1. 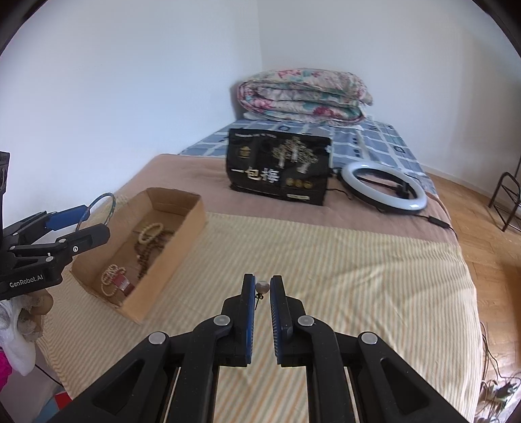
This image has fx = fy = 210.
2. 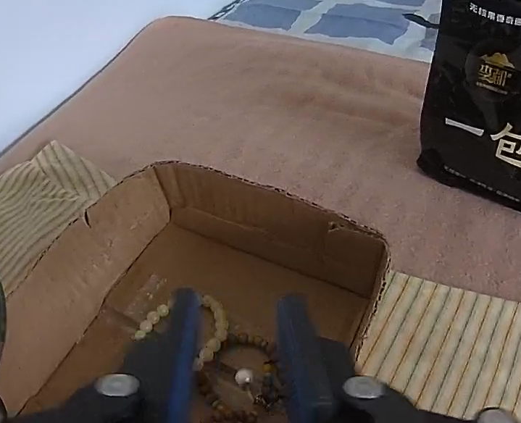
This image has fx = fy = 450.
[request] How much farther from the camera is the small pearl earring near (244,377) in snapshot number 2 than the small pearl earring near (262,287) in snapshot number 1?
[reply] 12.3 cm
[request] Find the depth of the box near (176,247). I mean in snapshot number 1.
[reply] roughly 31.3 cm
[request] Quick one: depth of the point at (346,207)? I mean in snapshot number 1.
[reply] roughly 43.7 cm
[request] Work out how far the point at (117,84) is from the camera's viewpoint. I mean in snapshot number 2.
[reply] roughly 47.7 cm
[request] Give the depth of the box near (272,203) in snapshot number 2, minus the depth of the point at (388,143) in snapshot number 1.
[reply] -62.4 cm
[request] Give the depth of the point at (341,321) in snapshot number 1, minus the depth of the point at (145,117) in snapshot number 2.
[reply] -19.1 cm
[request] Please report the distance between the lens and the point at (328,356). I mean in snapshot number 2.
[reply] roughly 9.3 cm
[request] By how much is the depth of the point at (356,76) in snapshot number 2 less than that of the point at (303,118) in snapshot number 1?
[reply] 62.5 cm
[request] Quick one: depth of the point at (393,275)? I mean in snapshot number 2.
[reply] roughly 27.7 cm
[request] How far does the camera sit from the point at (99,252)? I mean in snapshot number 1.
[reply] roughly 31.4 cm
